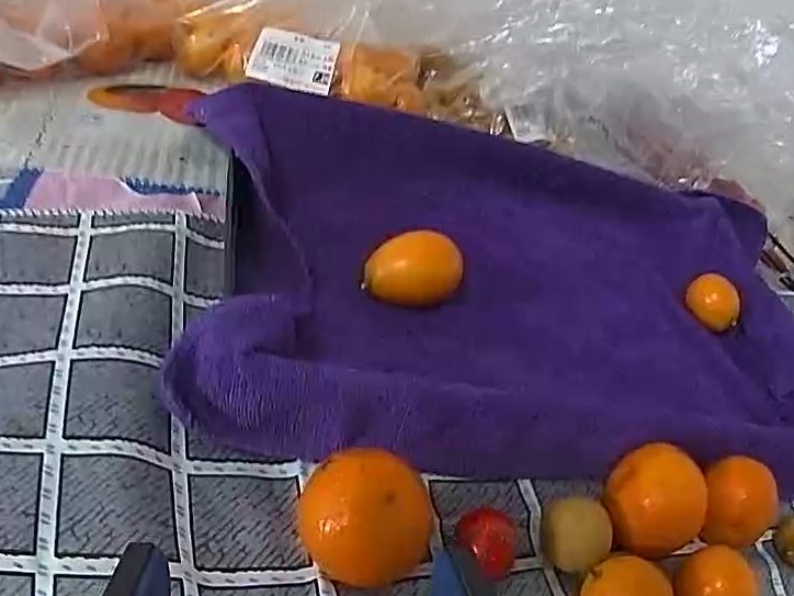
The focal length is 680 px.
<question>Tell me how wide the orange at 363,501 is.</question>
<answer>1.6 inches</answer>
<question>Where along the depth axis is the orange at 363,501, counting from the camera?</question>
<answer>7.3 inches</answer>
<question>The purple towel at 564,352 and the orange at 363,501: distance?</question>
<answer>6.1 inches</answer>
